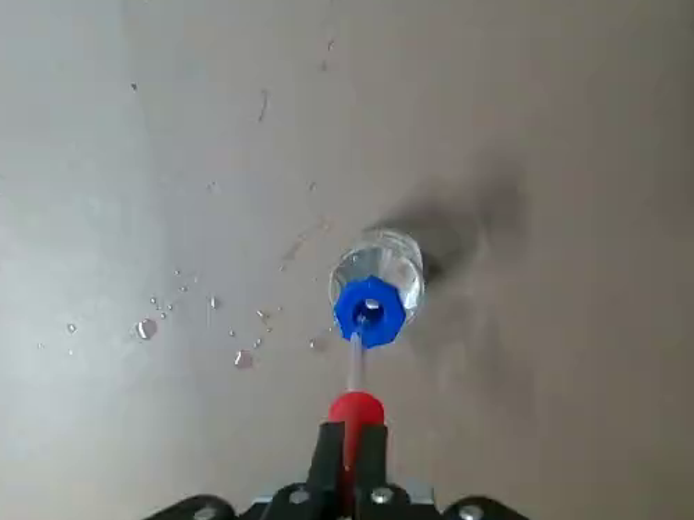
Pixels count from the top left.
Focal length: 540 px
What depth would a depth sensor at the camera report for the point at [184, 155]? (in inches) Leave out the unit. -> 14.6
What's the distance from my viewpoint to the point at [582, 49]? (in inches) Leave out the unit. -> 12.9
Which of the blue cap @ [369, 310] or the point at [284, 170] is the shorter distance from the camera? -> blue cap @ [369, 310]
